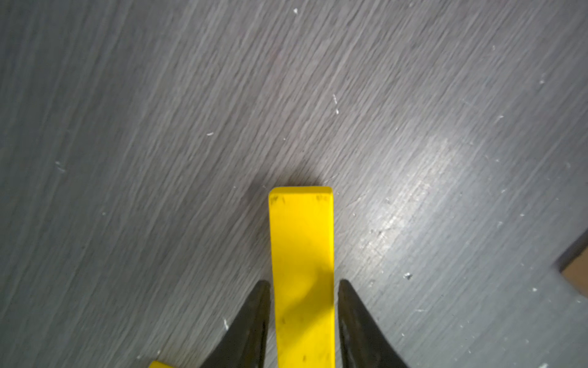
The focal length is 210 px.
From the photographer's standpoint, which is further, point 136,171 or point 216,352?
point 136,171

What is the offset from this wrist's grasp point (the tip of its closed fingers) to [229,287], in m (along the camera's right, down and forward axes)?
(-0.039, 0.008, 0.021)

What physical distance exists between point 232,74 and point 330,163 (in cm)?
6.1

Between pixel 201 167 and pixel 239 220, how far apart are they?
32mm

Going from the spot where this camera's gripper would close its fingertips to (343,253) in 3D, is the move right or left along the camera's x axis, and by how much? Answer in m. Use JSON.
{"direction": "right", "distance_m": 0.025}

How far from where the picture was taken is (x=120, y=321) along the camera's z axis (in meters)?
0.117

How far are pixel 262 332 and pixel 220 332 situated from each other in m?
0.056

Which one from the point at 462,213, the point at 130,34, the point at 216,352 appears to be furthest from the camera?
the point at 462,213

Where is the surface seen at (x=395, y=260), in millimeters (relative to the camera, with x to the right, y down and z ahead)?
(55, 44, 117)

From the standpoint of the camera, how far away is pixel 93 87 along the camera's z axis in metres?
0.094

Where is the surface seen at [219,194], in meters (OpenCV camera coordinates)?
(-0.041, 0.008, 0.106)

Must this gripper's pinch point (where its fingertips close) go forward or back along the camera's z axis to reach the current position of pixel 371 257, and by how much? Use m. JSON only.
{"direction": "forward", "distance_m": 0.020}

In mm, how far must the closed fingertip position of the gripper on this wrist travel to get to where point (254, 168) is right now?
60

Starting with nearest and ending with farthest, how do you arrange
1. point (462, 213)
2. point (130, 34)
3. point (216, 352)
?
point (216, 352)
point (130, 34)
point (462, 213)

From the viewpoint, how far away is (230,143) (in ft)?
0.331

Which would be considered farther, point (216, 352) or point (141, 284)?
point (141, 284)

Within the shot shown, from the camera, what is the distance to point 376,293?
0.395 ft

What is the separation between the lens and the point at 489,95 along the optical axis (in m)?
0.101

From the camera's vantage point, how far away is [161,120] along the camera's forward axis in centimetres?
9.8

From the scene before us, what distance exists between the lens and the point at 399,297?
0.399 ft

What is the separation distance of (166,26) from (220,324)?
14.7 centimetres

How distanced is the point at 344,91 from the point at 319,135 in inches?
0.88

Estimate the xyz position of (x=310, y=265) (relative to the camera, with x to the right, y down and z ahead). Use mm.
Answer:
(5, 35, 87)

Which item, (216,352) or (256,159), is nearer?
(216,352)

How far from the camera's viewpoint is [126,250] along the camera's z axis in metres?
0.109

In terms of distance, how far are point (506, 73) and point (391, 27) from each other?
61mm

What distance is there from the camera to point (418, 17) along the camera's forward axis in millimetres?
93
